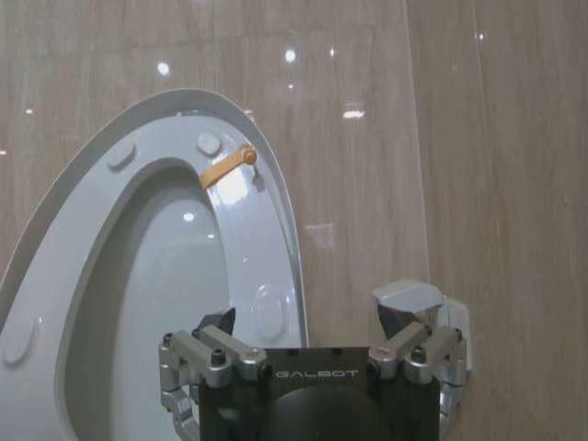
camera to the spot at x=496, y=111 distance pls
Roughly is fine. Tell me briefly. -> Its depth is about 429 mm.
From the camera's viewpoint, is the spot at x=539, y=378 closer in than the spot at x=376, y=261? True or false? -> true
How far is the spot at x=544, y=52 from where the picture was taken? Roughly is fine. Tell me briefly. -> 344 mm from the camera.
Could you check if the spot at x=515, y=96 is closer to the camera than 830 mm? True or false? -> true
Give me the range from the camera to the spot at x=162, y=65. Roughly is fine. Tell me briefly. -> Roughly 733 mm.
